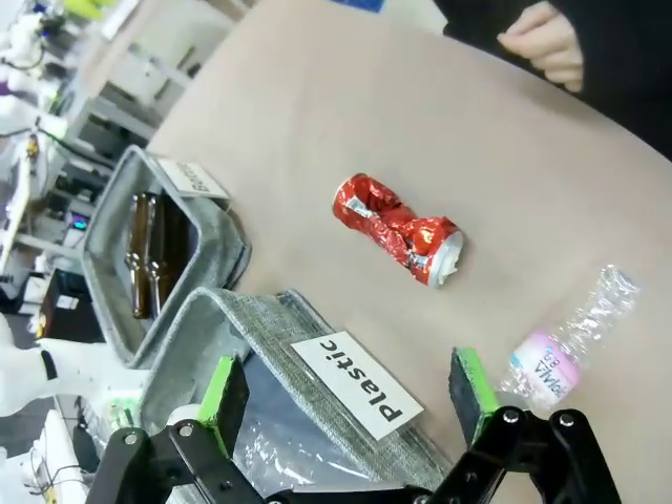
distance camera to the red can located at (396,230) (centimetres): 32.1
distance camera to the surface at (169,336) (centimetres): 34.1
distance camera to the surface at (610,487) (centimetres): 6.2
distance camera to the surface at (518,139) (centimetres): 32.2
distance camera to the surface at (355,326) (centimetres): 36.8
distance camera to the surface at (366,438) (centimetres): 25.2
